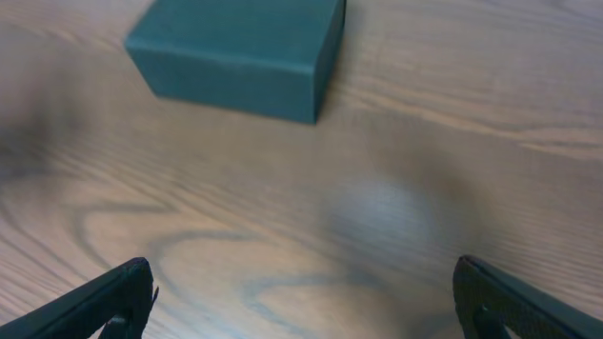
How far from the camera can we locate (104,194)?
0.313 meters

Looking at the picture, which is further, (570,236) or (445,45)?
(445,45)

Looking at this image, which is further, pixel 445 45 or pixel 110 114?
pixel 445 45

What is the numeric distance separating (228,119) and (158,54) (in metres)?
0.096

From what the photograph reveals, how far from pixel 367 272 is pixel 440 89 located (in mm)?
234

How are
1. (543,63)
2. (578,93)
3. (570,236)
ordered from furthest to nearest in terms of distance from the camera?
(543,63) > (578,93) > (570,236)

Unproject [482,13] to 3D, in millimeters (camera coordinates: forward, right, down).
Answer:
(431, 254, -218)

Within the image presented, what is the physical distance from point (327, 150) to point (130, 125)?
0.232m

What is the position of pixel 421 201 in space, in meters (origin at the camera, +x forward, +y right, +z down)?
(0.294, 0.114, 0.030)

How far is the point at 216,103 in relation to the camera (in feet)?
1.161

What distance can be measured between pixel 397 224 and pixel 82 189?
0.320 m

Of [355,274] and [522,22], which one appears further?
[522,22]

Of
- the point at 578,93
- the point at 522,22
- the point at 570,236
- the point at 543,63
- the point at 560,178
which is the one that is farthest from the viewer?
the point at 522,22

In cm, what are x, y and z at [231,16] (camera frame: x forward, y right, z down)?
(31.5, -7.2, -15.7)

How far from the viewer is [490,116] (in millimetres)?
340

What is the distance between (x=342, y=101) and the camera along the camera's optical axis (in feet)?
1.183

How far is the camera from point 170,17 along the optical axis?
32.1cm

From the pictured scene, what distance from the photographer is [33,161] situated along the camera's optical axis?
0.339 metres

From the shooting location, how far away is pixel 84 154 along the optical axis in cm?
34.0

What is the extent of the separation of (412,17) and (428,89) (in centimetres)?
13.8

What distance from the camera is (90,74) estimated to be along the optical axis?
40.5 centimetres

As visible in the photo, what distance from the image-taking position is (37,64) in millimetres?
420

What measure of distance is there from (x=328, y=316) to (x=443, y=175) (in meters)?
0.174
